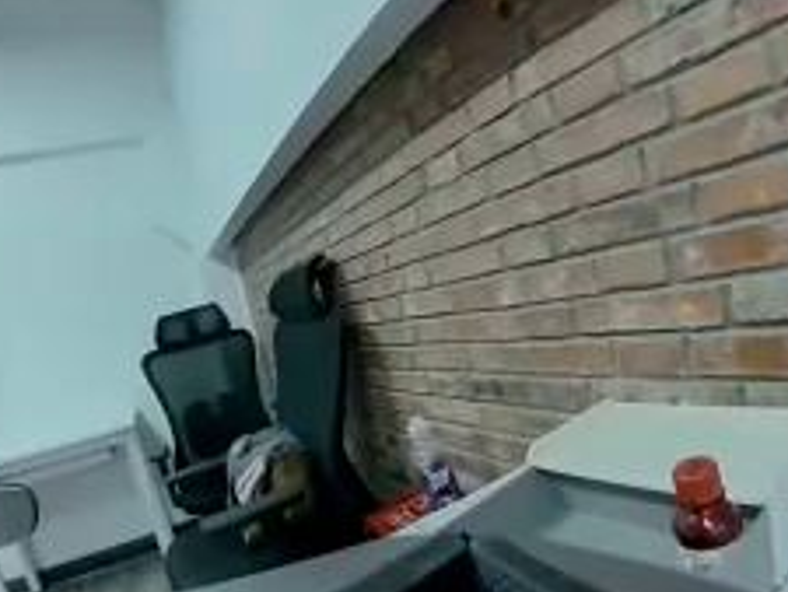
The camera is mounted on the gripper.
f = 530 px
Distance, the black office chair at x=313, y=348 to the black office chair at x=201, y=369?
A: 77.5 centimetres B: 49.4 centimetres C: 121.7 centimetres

C

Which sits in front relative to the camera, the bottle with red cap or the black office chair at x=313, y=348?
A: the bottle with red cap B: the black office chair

A

